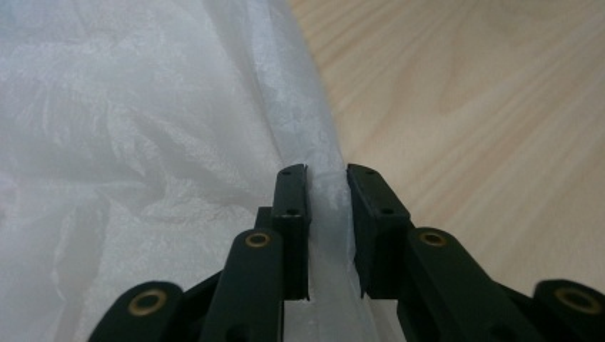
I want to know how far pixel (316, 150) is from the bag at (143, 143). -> 58 mm
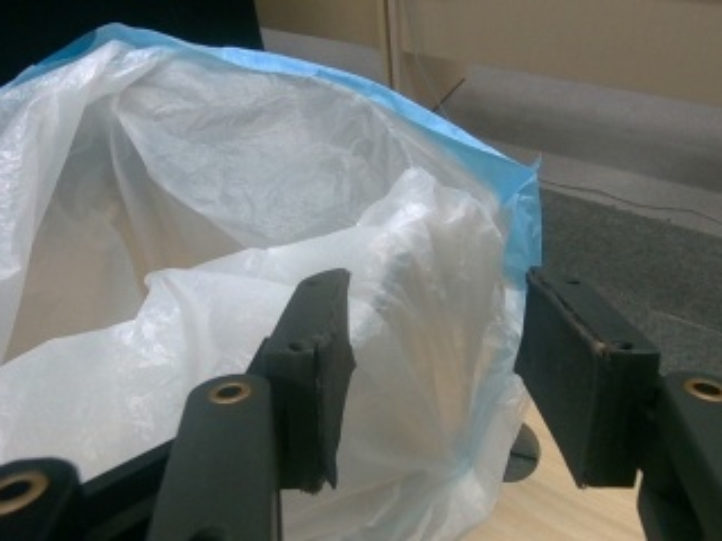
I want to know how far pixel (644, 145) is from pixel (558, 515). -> 1670 mm
